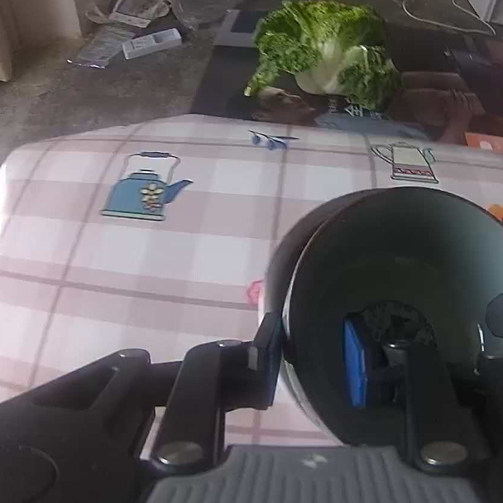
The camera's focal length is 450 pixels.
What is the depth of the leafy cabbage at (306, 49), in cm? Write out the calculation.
Actual span ≈ 14.1 cm
Endpoints: (254, 44), (390, 59)
Apparent span = √((390 − 254)² + (59 − 44)²) = 137 px
Depth = focal length × actual span ÷ apparent span = 450 × 14.1 ÷ 137 = 46.3 cm
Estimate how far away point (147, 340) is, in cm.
25.8
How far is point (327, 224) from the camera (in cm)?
16.9
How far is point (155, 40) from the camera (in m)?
1.276
